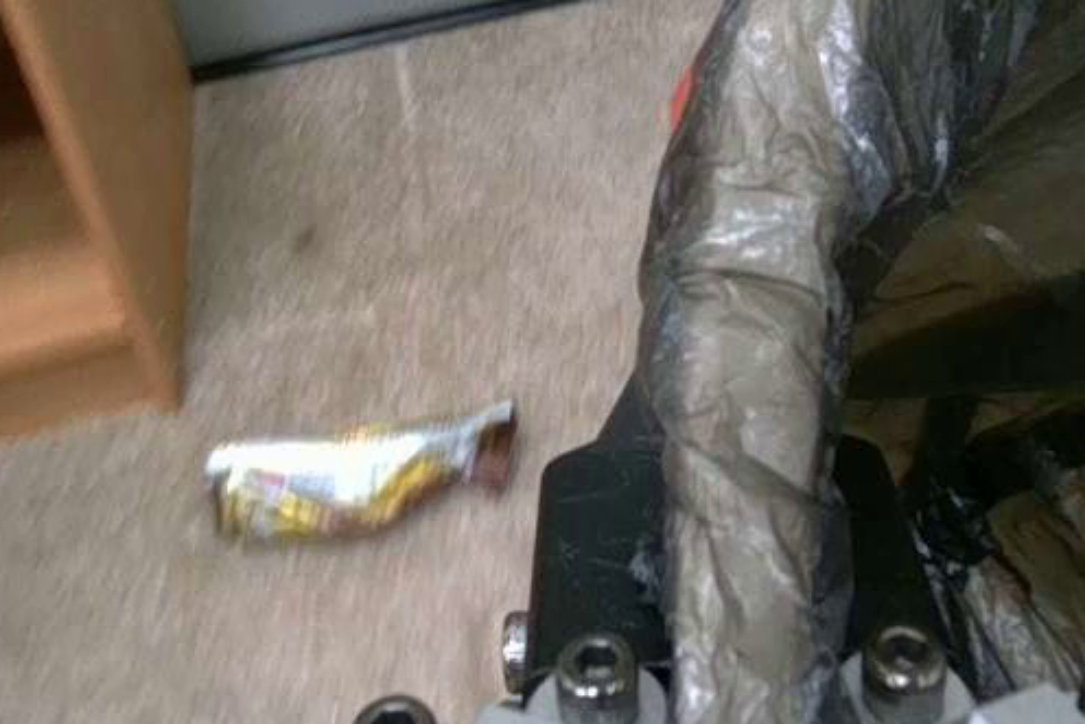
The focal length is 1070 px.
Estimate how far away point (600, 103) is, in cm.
96.7
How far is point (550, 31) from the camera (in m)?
1.04
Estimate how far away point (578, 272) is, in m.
0.85
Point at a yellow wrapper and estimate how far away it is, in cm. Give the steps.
Position in the image: (353, 473)
Opposite edges: (213, 502), (511, 457)
Apparent span = sqrt((511 - 213)^2 + (502 - 457)^2) = 301 px
Real span ≈ 20.5 cm
Depth = focal length * real span / apparent span = 1070 * 20.5 / 301 = 72.9 cm
